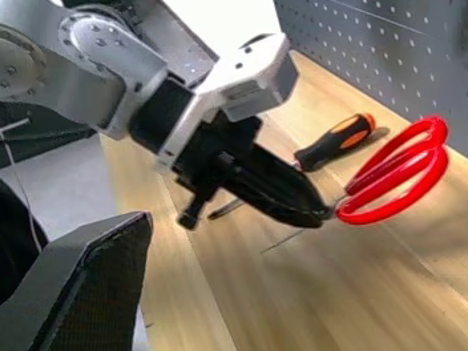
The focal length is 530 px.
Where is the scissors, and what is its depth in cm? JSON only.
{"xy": [390, 166], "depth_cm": 34.6}
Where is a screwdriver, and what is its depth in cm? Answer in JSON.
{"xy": [349, 133], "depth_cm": 48.9}
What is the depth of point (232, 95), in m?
0.314
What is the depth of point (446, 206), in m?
0.403
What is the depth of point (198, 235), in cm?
47.2
